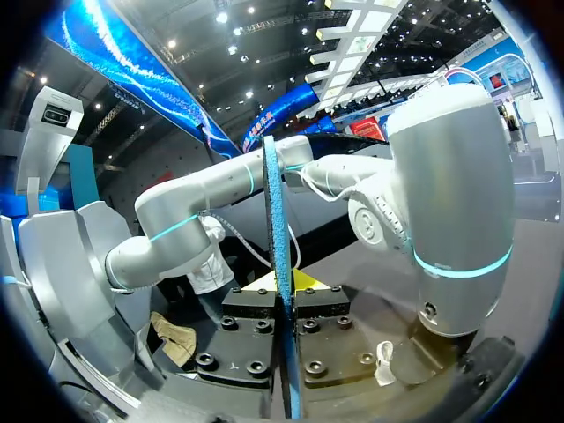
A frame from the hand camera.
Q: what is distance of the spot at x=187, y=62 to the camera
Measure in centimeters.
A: Its depth is about 370.0 cm.
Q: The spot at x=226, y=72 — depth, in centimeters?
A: It's roughly 463.7 cm from the lens.
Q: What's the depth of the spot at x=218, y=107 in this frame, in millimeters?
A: Around 5962 mm.
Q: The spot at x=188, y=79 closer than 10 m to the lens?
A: Yes.
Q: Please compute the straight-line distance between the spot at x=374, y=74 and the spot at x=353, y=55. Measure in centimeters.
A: It comes to 134.8 cm.
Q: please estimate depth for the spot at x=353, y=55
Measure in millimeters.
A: I'd estimate 4785 mm.
